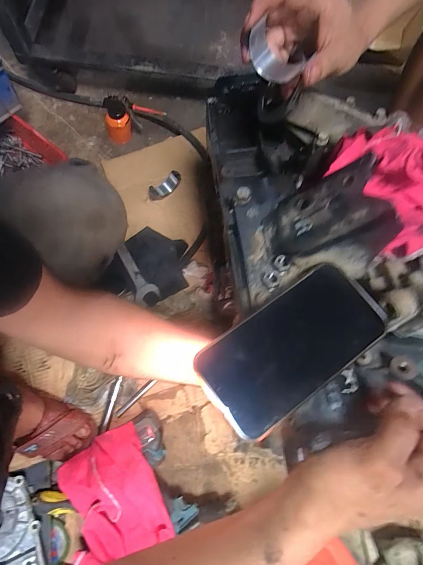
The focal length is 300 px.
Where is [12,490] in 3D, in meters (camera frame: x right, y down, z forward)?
(-0.392, 0.401, 0.525)

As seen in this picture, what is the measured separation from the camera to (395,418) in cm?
23.0

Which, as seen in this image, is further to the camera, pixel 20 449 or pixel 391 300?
pixel 20 449

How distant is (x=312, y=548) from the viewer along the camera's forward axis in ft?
0.694

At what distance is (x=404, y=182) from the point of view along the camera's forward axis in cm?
32.1

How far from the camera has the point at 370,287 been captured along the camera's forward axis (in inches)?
14.67

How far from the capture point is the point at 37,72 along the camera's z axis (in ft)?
2.283

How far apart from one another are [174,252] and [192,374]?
0.356m

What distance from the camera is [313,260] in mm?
289

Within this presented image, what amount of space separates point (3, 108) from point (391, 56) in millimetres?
1028

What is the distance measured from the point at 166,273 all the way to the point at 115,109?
41.3cm

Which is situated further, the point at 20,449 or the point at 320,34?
the point at 20,449

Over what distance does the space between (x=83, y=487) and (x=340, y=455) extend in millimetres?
504

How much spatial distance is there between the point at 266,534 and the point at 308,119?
0.436 meters

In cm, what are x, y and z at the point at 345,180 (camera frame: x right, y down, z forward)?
(11.0, -8.8, 27.7)

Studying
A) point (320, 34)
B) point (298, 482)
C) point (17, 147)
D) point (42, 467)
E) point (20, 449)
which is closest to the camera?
point (298, 482)

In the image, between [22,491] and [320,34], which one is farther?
[22,491]

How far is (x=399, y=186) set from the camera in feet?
1.067

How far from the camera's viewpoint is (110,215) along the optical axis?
0.982 ft

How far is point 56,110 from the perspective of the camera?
74.2 centimetres

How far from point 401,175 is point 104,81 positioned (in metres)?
0.792

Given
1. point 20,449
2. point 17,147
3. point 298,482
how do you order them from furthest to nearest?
point 17,147, point 20,449, point 298,482

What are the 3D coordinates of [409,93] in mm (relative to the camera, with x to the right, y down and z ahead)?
(346, -342, 599)
